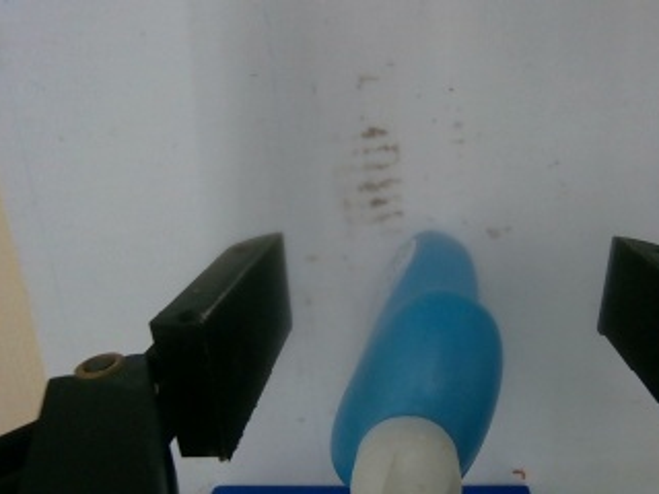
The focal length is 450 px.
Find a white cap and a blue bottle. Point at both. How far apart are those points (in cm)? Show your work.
White cap: pixel (406, 464), depth ≈ 12.4 cm
Blue bottle: pixel (419, 404), depth ≈ 14.2 cm
Difference in the image plane ≈ 1.1 cm
Depth difference = 14.2 - 12.4 = 1.8 cm
Straight-line distance = √(difference in the image plane² + depth difference²) = √(1.1² + 1.8²) = 2.1 cm
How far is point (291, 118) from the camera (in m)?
0.29
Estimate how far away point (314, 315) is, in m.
0.32
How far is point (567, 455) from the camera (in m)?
0.33
